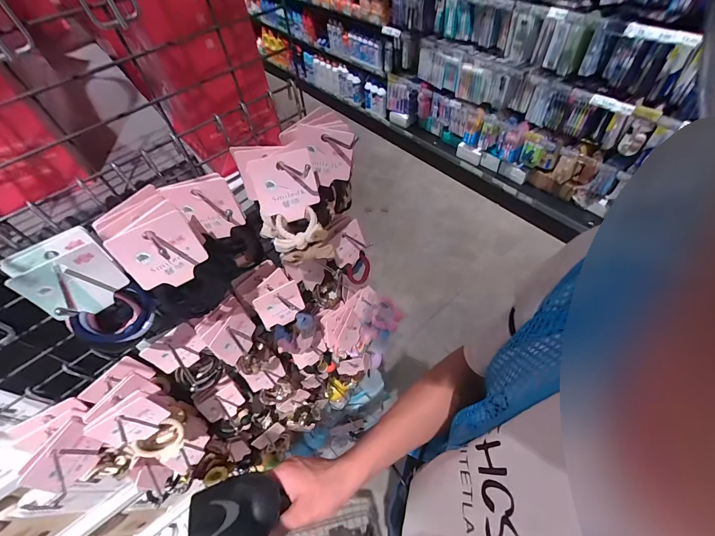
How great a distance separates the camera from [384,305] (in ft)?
1.90

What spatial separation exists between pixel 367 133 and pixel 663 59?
1.83 m

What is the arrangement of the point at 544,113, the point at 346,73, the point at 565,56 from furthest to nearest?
the point at 346,73 > the point at 544,113 > the point at 565,56

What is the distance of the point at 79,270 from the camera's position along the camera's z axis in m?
0.24

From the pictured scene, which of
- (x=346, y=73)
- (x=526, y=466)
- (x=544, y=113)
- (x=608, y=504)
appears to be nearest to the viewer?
(x=608, y=504)

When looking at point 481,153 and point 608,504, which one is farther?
point 481,153

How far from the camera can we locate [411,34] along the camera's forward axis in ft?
6.55

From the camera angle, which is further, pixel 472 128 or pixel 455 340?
pixel 472 128

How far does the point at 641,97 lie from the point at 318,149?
179.2 centimetres

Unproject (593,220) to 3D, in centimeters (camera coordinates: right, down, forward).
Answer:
(135.9, -27.5, 184.5)

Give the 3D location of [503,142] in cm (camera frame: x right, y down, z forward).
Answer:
(88.2, -75.8, 194.1)

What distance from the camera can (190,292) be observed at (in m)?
0.29

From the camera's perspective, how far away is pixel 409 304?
1.85 m

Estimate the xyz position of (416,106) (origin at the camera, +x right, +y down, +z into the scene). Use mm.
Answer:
(433, -1196, 2365)

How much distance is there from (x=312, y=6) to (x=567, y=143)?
197.7 centimetres

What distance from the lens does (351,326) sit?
1.739ft

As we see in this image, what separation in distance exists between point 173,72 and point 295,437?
69.2 cm

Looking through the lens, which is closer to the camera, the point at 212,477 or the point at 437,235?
the point at 212,477

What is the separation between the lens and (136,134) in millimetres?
325

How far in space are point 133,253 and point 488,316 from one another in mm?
1602

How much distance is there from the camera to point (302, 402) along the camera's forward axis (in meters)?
0.61

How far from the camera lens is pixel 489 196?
215.1 cm

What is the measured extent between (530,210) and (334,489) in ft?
6.86
